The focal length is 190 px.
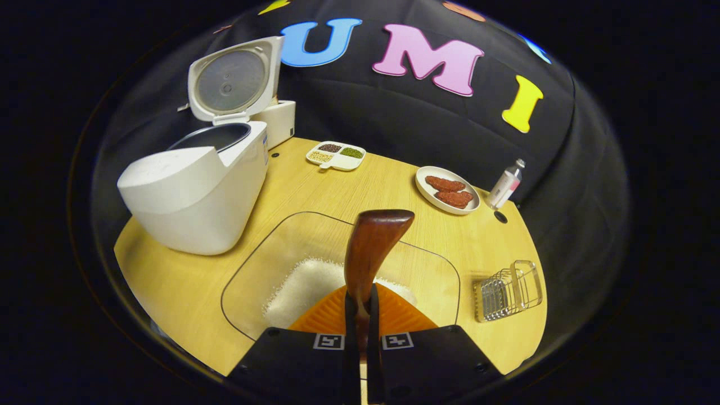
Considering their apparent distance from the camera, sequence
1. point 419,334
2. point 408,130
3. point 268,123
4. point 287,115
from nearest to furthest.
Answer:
point 419,334, point 268,123, point 287,115, point 408,130

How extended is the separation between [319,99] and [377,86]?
222 mm

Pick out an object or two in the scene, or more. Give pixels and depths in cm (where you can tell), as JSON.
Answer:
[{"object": "small bottle", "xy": [505, 185], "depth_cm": 39.5}, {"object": "wooden spoon", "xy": [374, 242], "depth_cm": 9.2}, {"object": "wire chopstick holder", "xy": [509, 289]}, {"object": "cooker", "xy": [197, 191]}, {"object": "clear glass dish", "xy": [257, 255]}, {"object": "wooden table", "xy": [365, 191], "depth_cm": 41.5}]

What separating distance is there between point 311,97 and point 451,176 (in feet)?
1.96

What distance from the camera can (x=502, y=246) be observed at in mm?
333

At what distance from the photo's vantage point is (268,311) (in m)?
0.17

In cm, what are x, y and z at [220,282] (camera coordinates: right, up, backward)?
(-21.5, -13.2, -18.8)

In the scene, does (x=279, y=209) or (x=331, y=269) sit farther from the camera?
(x=279, y=209)

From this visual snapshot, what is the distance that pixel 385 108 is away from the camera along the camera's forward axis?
0.54m

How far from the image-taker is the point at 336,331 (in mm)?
72

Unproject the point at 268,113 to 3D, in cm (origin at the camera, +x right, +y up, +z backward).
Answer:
(-27.0, 30.5, -40.5)

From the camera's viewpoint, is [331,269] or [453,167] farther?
[453,167]

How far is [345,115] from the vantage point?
1.919ft

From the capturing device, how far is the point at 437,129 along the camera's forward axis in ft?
1.79

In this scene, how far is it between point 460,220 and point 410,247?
17.3 centimetres

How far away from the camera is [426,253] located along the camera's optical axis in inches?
11.81

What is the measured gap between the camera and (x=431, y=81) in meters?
0.42

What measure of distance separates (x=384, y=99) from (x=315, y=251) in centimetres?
57.2
